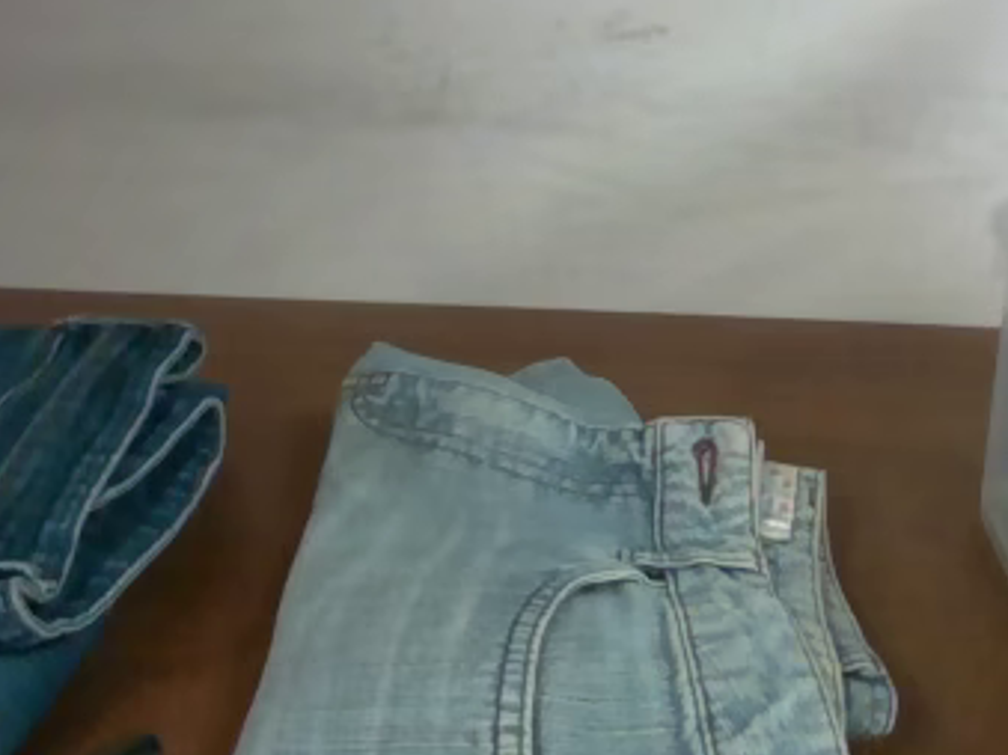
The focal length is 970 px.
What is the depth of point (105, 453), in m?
0.366
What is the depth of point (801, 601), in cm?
33.6
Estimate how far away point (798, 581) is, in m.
0.353
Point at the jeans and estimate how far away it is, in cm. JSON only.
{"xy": [575, 685], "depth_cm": 28.2}
